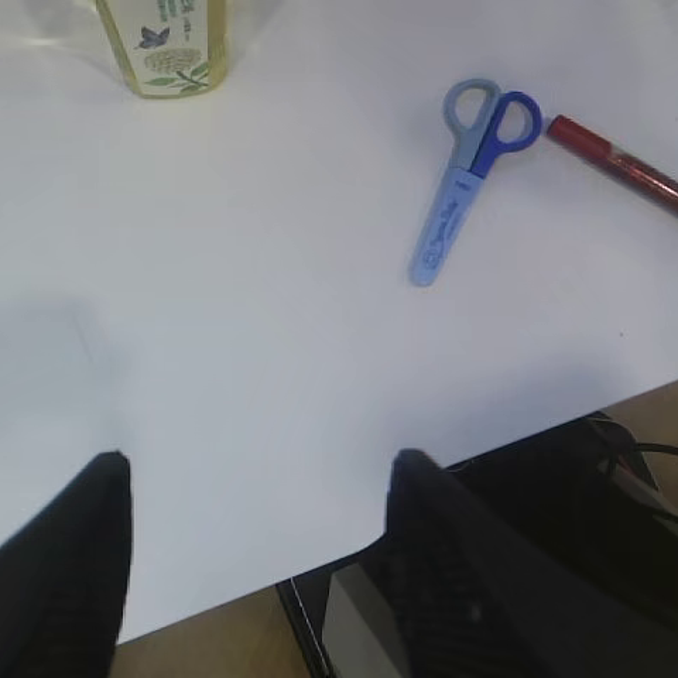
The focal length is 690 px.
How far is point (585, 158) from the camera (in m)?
0.39
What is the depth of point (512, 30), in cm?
40.0
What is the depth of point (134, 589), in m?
0.37
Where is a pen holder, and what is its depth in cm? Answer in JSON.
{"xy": [168, 43], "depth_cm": 32.7}
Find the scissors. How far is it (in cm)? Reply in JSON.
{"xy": [479, 147], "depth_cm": 38.8}
